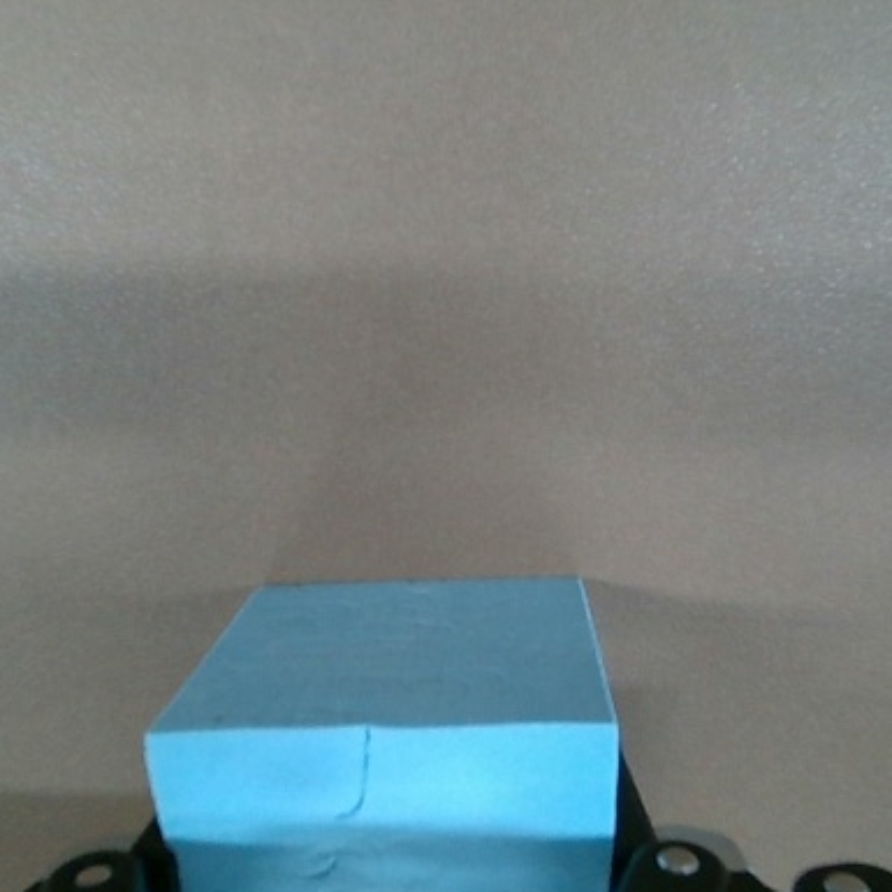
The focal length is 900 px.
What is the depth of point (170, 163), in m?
0.155
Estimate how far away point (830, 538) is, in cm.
16.3
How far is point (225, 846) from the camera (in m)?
0.119
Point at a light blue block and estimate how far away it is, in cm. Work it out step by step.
Position in the image: (385, 758)
Opposite edges: (154, 790), (615, 790)
Apparent span = 615 - 154 = 461 px
Actual span ≈ 6.1 cm
Distance = focal length · actual span / apparent span = 900 · 6.1 / 461 = 11.9 cm
